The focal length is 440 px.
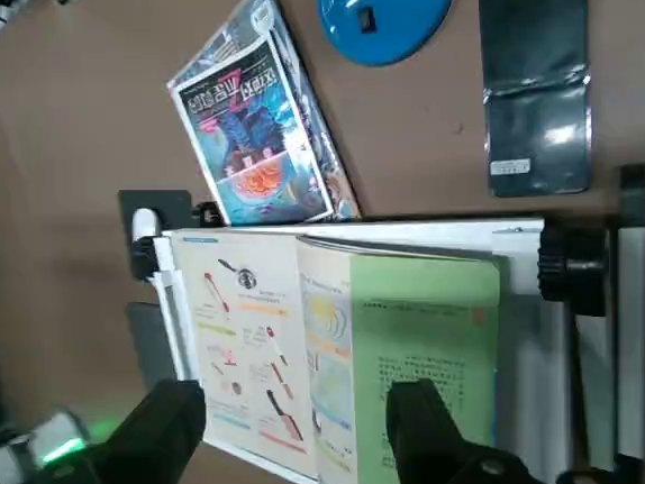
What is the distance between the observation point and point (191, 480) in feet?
2.737

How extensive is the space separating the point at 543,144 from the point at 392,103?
141 millimetres

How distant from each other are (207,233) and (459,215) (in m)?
0.234

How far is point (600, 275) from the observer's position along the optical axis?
0.219 meters

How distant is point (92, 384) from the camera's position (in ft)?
3.406

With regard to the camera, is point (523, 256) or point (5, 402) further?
point (5, 402)

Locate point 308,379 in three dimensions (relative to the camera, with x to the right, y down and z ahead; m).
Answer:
(-0.012, 0.120, 0.376)

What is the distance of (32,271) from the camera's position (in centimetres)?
111.9

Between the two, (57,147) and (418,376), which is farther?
(57,147)

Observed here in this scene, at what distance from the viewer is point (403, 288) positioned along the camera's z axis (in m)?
0.255

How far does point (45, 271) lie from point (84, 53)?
0.582 m

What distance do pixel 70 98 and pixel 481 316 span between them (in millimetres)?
831

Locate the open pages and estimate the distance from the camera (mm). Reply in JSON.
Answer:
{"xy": [344, 361], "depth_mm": 296}

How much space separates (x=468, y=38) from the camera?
35.9 cm

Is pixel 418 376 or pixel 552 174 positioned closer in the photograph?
pixel 418 376

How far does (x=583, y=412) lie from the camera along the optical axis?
275 millimetres

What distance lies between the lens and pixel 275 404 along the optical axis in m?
0.413

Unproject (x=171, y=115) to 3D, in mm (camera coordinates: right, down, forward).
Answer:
(-215, -180, 621)
